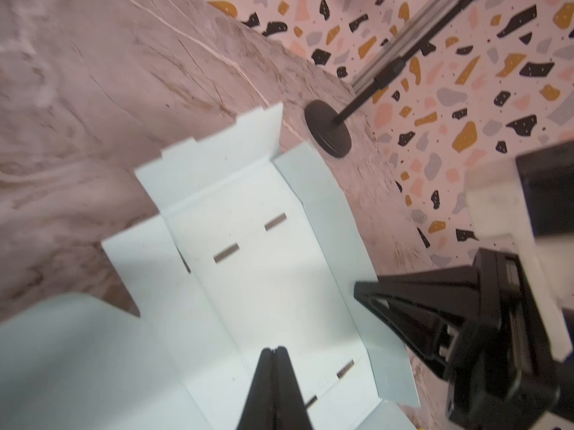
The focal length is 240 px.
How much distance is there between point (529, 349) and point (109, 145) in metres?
0.306

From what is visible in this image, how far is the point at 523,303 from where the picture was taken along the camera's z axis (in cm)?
14.9

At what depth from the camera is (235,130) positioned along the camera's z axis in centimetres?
15.3

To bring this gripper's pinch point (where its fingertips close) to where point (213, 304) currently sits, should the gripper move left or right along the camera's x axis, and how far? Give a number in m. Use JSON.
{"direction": "left", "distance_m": 0.047}

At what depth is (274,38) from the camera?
52.8 cm

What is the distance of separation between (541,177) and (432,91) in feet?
2.098

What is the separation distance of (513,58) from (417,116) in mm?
183

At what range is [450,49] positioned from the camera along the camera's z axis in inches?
23.80

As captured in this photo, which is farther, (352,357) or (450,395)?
(352,357)

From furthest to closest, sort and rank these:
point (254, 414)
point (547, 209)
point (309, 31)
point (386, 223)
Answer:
point (309, 31) > point (386, 223) > point (547, 209) > point (254, 414)

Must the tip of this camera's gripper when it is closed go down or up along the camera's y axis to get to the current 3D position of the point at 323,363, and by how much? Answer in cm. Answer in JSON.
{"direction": "down", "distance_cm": 6.5}

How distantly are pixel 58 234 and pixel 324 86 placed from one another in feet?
1.816

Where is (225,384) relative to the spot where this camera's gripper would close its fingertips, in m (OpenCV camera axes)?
(-0.038, 0.057, 0.073)

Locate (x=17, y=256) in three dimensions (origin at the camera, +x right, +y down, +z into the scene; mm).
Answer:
(-163, 23, 136)

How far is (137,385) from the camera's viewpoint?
0.444ft

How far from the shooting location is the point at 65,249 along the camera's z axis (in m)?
0.152

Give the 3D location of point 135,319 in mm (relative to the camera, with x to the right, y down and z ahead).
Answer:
(-95, 61, 144)

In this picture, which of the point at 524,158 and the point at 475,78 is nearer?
the point at 524,158

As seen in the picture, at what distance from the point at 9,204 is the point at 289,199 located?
185 millimetres

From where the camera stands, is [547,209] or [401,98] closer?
[547,209]

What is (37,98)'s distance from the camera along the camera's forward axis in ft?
0.584

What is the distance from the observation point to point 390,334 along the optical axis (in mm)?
205

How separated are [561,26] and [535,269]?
643 mm

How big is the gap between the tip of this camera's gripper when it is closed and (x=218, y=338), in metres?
0.091

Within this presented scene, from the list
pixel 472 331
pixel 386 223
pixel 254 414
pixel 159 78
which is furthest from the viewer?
pixel 386 223

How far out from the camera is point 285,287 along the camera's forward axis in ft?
0.639

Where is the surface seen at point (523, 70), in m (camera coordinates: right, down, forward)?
(0.471, -0.269, 0.527)
